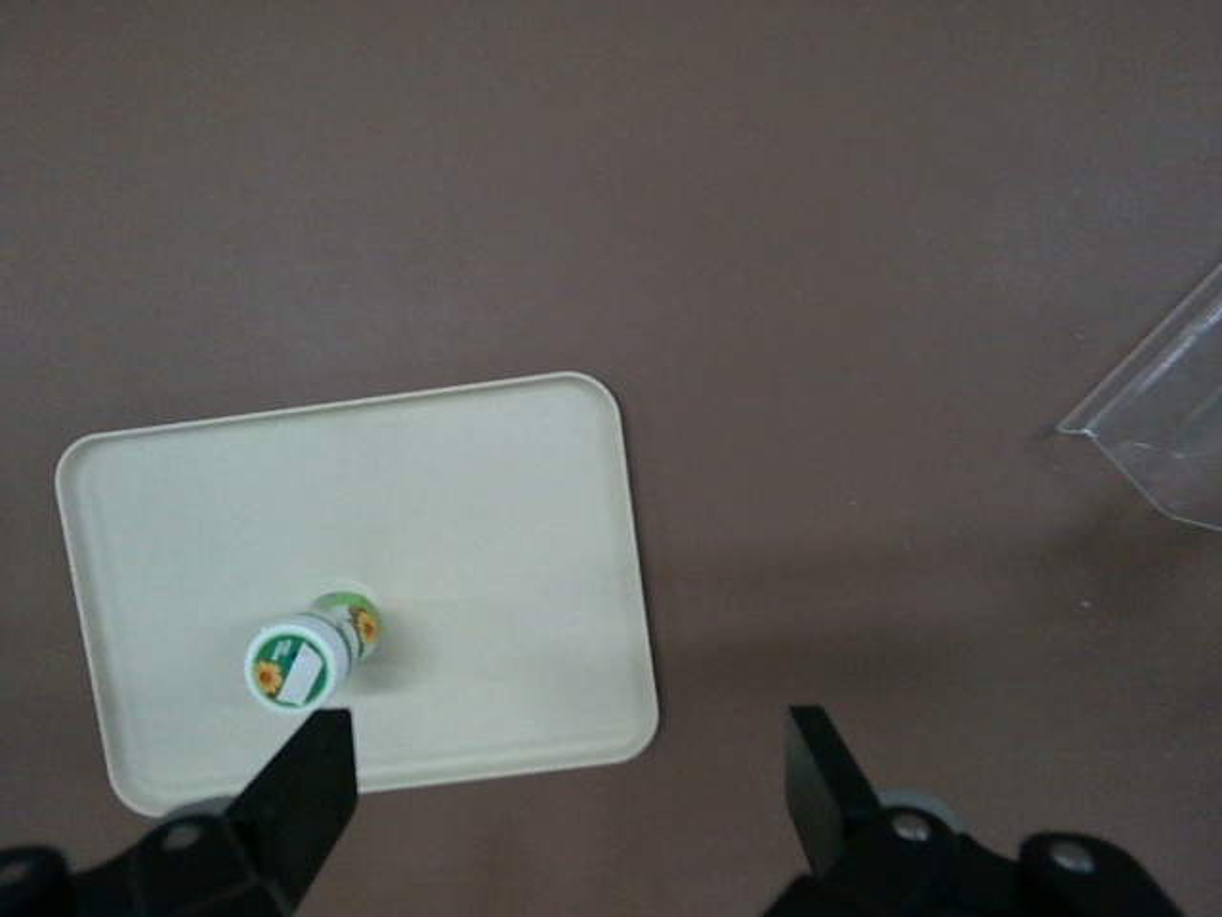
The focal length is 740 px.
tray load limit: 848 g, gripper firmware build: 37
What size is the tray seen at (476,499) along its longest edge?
About 39.2 centimeters.
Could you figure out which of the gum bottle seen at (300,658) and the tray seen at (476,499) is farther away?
The tray lies farther out.
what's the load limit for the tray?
The tray's load limit is 848 g.
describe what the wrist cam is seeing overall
A shallow rectangular tray sits on a plain brown surface with a small lidded container standing on it. Part of a clear plastic item is visible at the right edge. Two black gripper fingers reach in from the bottom of the frame.
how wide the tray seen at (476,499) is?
I'd estimate 27.2 centimeters.
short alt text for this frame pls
Small container on a tray below an open gripper
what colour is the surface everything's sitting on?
The surface is brown.
